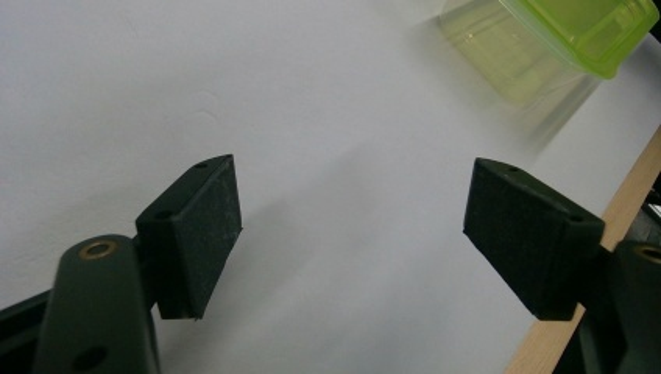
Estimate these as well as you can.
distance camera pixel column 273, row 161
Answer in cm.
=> Approx. 14.7 cm.
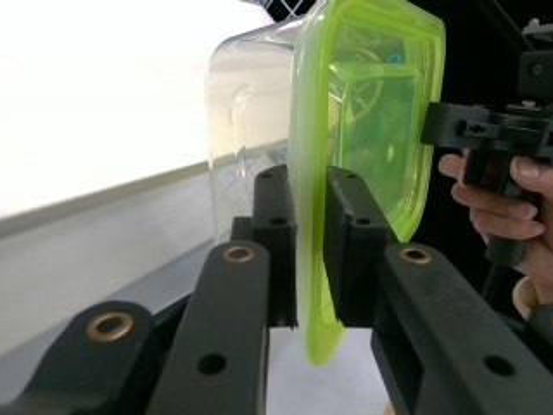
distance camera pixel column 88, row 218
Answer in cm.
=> Approx. 34.7 cm.
